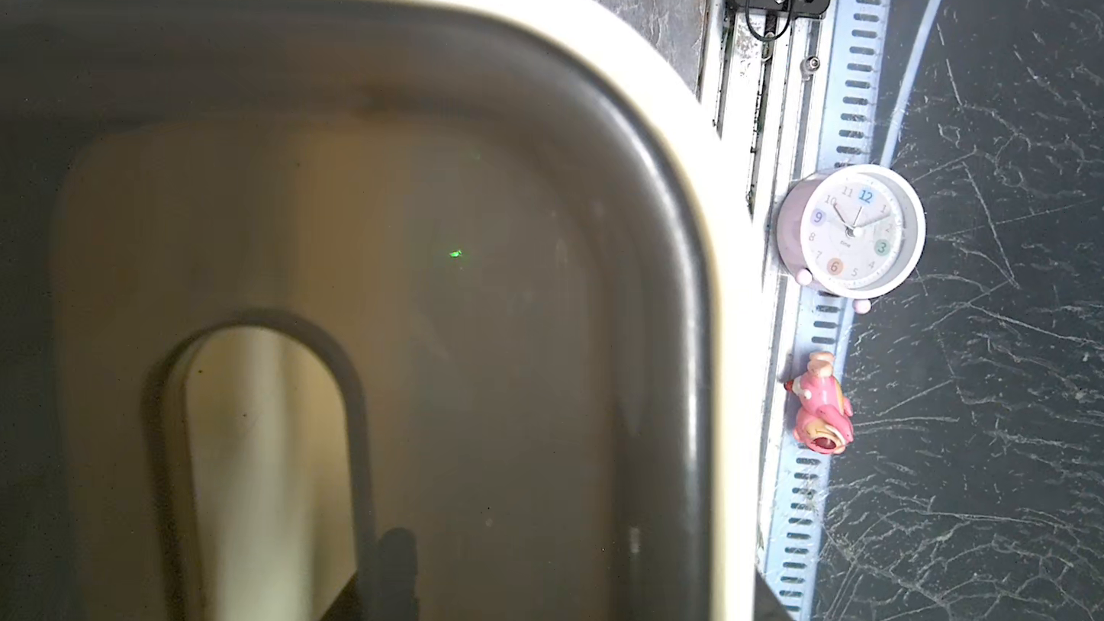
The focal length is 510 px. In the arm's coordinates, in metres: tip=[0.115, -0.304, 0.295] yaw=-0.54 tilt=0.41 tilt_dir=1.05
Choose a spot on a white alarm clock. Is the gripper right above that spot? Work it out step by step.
White alarm clock: at (851, 231)
Going straight down, the gripper lands at: (557, 313)
Error right in the picture ≈ 0.203 m
Error up in the picture ≈ 0.055 m
Picture right, in the arm's axes = (cos(yaw), sin(yaw)) = (cos(-0.54), sin(-0.54)) = (0.858, -0.514)
Picture up, in the arm's axes = (-sin(yaw), cos(yaw)) = (0.514, 0.858)
Move = error right × picture right + error up × picture up = 0.203 × (0.858, -0.514) + 0.055 × (0.514, 0.858) = (0.202, -0.057) m
New position = tip + move = (0.115, -0.304) + (0.202, -0.057) = (0.317, -0.361) m
Length of the move = √(0.202² + (-0.057)²) = 0.210 m
Lined up (within 0.02 m)? 0.210 ≥ 0.02, so no
